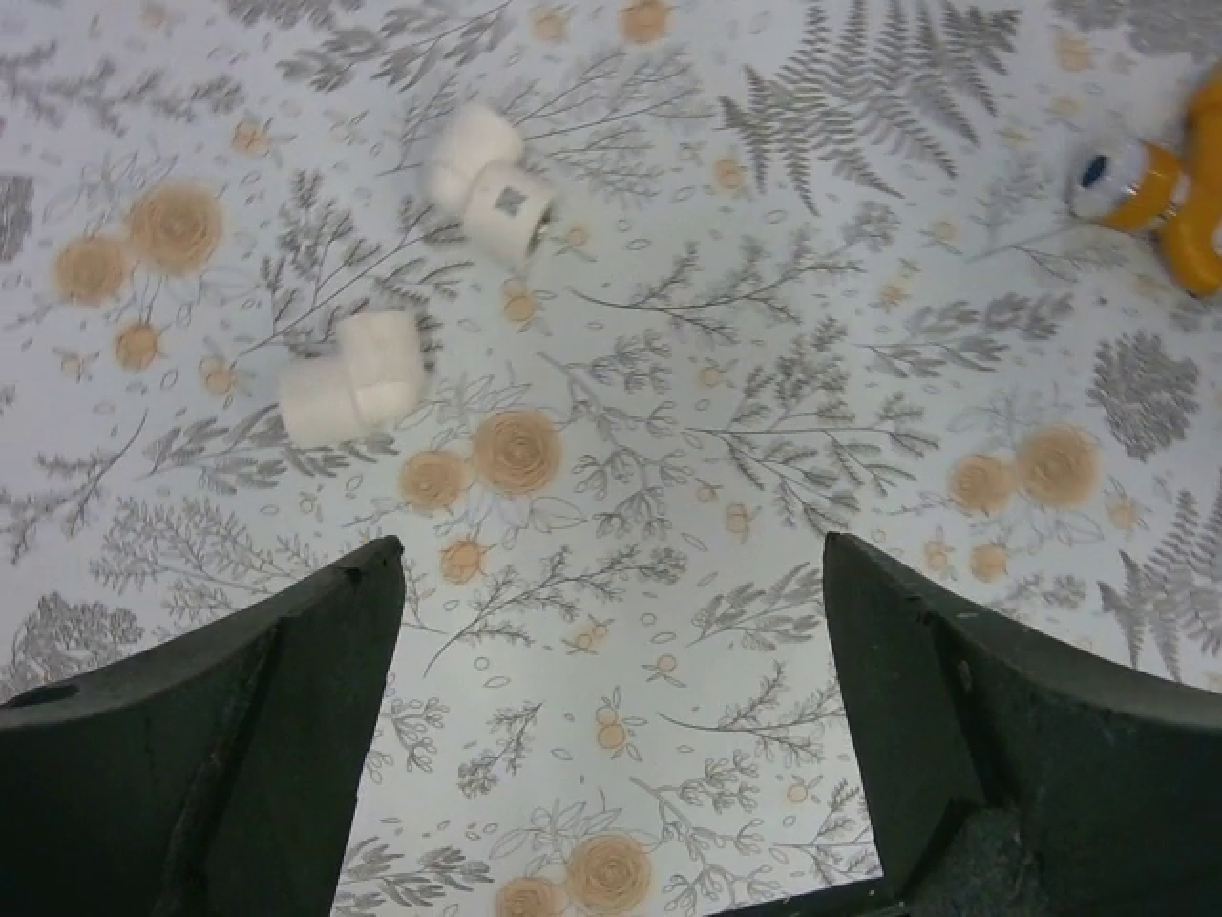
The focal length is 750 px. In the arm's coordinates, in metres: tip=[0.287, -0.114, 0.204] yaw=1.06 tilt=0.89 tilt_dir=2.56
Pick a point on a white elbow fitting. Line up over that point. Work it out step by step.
White elbow fitting: pixel (354, 392)
Where the gripper would land: (581, 511)
Error right in the image ≈ -0.094 m
Error up in the image ≈ 0.051 m
Image right, in the arm's axes = (cos(yaw), sin(yaw)) = (cos(1.06), sin(1.06)) = (0.489, 0.872)
Image up, in the arm's axes = (-sin(yaw), cos(yaw)) = (-0.872, 0.489)
Move = error right × image right + error up × image up = -0.094 × (0.489, 0.872) + 0.051 × (-0.872, 0.489) = (-0.090, -0.057) m
New position = tip + move = (0.287, -0.114) + (-0.090, -0.057) = (0.197, -0.171) m
Length of the move = √((-0.090)² + (-0.057)²) = 0.107 m
Lined up before the move (within 0.02 m)? 0.107 ≥ 0.02, so no
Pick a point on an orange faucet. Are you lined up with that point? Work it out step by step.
Orange faucet: pixel (1135, 186)
Where the gripper would land: (581, 511)
Error right in the image ≈ 0.243 m
Error up in the image ≈ 0.144 m
Image right, in the arm's axes = (cos(yaw), sin(yaw)) = (cos(1.06), sin(1.06)) = (0.489, 0.872)
Image up, in the arm's axes = (-sin(yaw), cos(yaw)) = (-0.872, 0.489)
Move = error right × image right + error up × image up = 0.243 × (0.489, 0.872) + 0.144 × (-0.872, 0.489) = (-0.007, 0.282) m
New position = tip + move = (0.287, -0.114) + (-0.007, 0.282) = (0.280, 0.168) m
Length of the move = √((-0.007)² + 0.282²) = 0.282 m
Lined up (within 0.02 m)? 0.282 ≥ 0.02, so no
